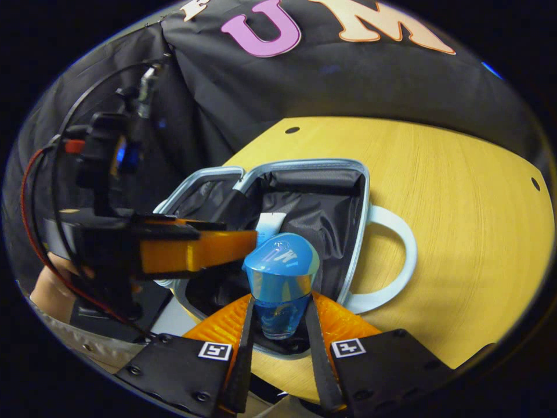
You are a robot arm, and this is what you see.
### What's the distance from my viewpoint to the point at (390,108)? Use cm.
44.3 cm

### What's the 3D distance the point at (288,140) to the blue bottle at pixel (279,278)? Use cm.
57.3 cm

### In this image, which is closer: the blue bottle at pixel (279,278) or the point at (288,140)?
the blue bottle at pixel (279,278)

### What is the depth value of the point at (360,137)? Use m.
0.465 m

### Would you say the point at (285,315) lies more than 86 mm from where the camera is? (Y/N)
Y

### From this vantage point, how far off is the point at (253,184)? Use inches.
14.7 in

